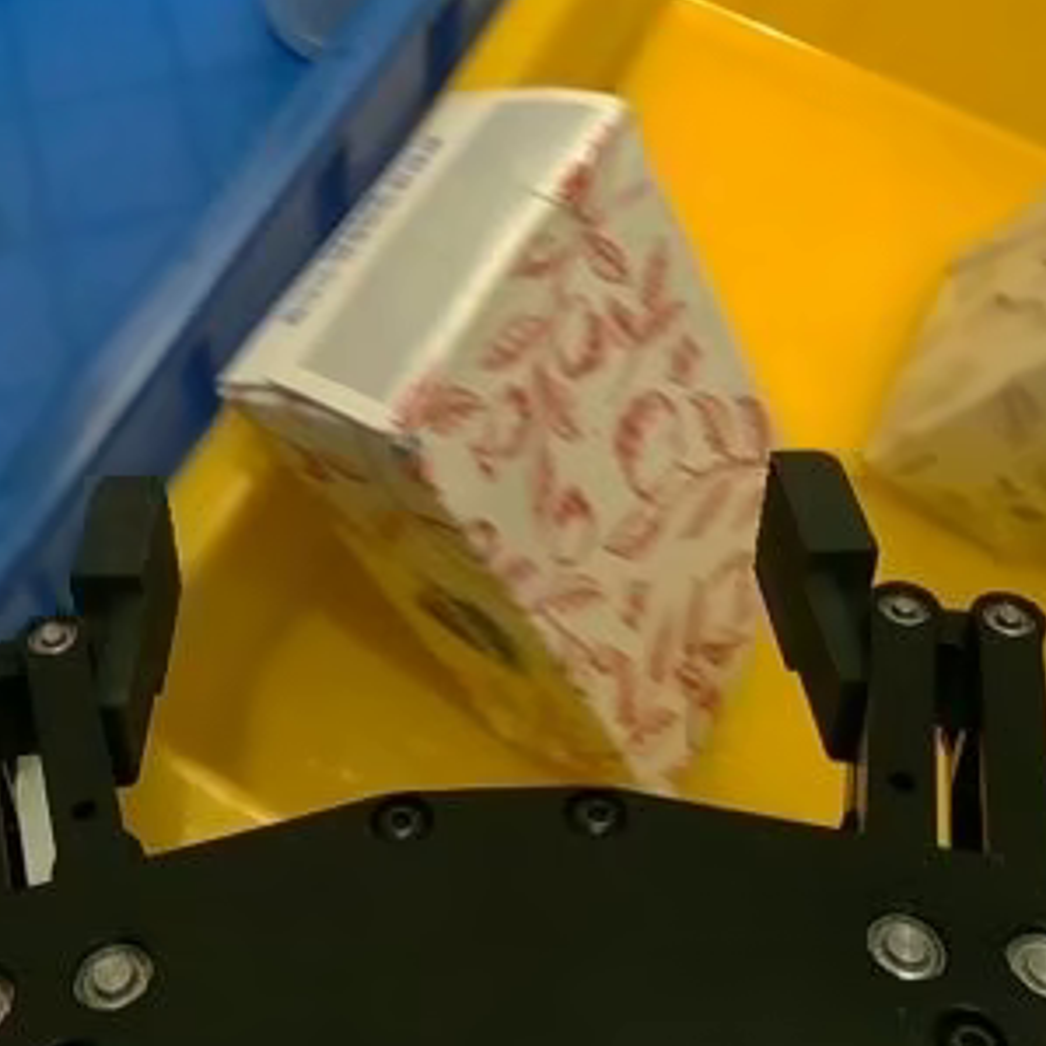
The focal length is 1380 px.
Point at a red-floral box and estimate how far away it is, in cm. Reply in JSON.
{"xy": [502, 379], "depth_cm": 18.3}
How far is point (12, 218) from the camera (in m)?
0.301
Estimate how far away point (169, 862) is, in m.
0.117
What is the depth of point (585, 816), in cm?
11.9
